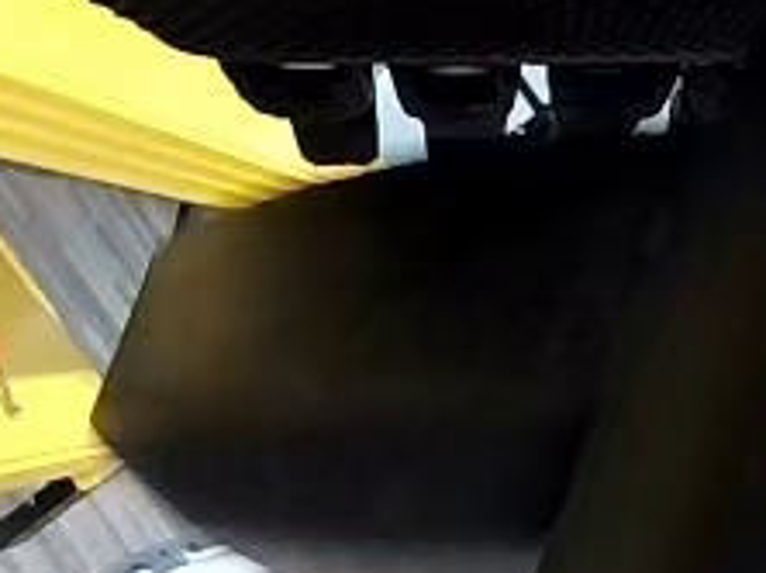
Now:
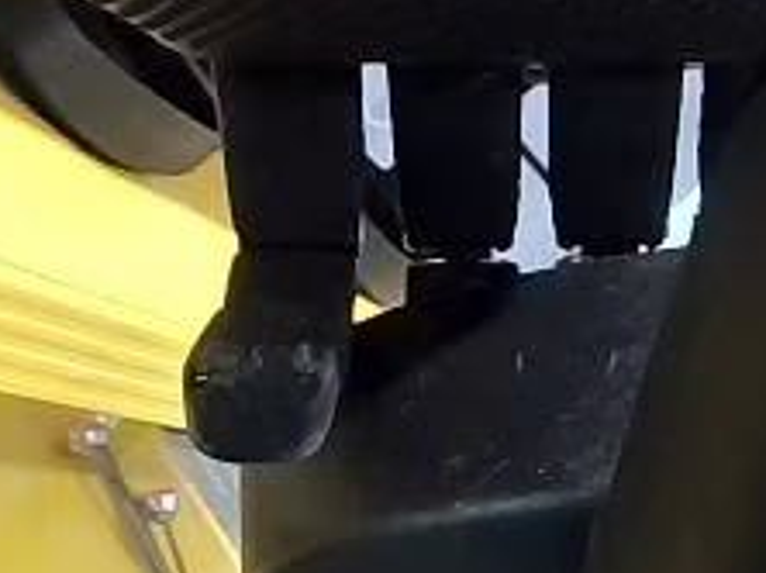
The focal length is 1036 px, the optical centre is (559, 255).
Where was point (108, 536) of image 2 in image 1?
out of view
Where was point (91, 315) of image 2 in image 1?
out of view
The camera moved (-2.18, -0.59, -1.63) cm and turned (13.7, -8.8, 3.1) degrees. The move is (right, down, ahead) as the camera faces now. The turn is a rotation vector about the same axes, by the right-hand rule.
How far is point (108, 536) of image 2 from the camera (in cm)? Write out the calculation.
Same point in image 1: out of view, so can't triangulate
Depth: about 96.9 cm
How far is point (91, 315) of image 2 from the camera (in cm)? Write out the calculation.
Same point in image 1: out of view, so can't triangulate
Depth: about 38.2 cm
